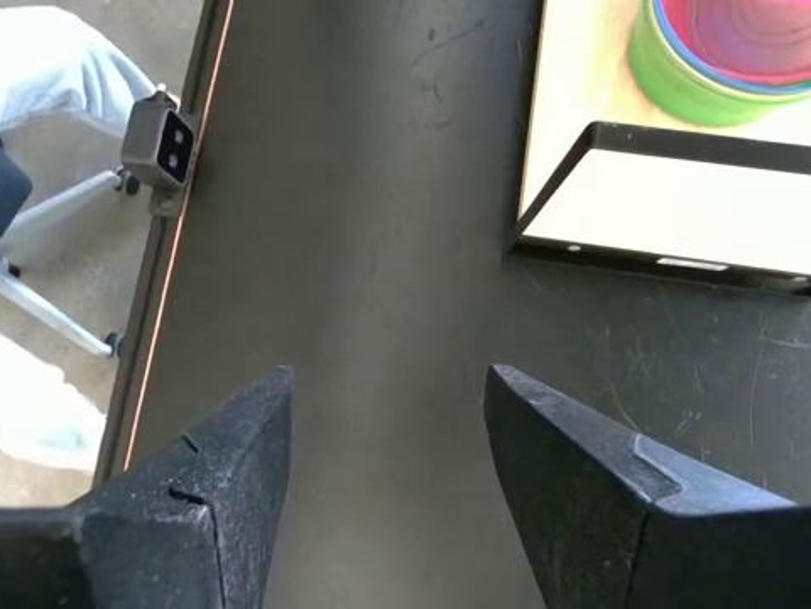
**Question:** Operator question: is the blue bowl seen at (789,90) to the gripper's left in this view?
A: No B: Yes
**Answer:** A

**Question:** What's the left/right, up/down, in/out move that gets the jaws onto the green bowl seen at (708,104)?
A: 7 in left; 2 in up; 9 in forward B: 7 in left; 2 in down; 9 in forward C: 7 in right; 2 in down; 9 in forward D: 7 in right; 2 in up; 9 in forward
**Answer:** D

**Question:** Would the jaws have to travel up or down in the wrist-cam image to be aimed directly at the blue bowl seen at (789,90)?
A: down B: up
**Answer:** B

